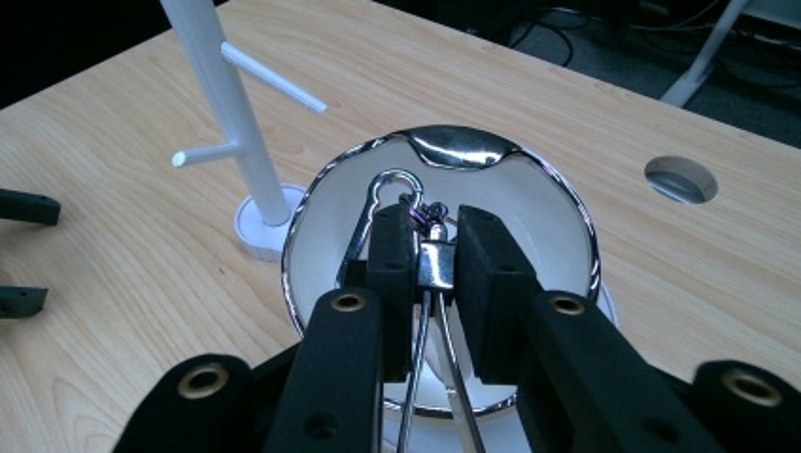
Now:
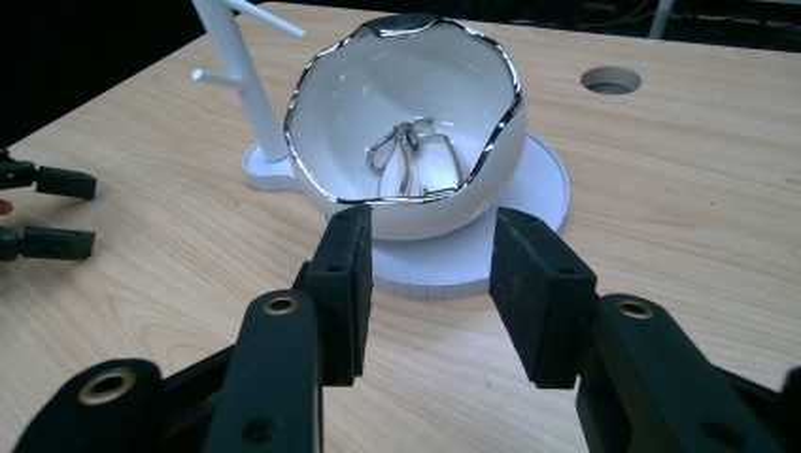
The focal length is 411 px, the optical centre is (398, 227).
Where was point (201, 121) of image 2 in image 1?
[195, 135]
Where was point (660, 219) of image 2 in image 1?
hidden
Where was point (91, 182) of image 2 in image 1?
[54, 208]
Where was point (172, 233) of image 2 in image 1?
[142, 297]
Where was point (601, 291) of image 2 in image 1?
out of view
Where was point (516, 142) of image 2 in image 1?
hidden
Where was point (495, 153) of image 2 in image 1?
hidden
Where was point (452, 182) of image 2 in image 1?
hidden
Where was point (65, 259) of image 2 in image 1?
[7, 318]
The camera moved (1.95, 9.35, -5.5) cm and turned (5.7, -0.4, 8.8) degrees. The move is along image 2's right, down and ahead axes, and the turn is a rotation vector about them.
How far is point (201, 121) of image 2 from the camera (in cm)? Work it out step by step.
Same point in image 1: (195, 135)
Lens distortion: small
Without the rotation = (195, 135) rotated by (-5.7, 0.4, -8.8) degrees = (193, 208)
Shift in y = 208 - 121 = 87 px
Pixels from centre = 208 - 227 = -19 px
Depth = (focal length · move down - pixels from centre · move ahead) / shift = (411 · 9.35 - (-19) · (-5.5)) / 87 = (3842.85 - 104.5) / 87 = 3738.35 / 87 = 43.0 cm
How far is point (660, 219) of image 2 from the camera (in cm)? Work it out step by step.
Same point in image 1: hidden, so can't triangulate
Estimated depth ≈ 25.6 cm
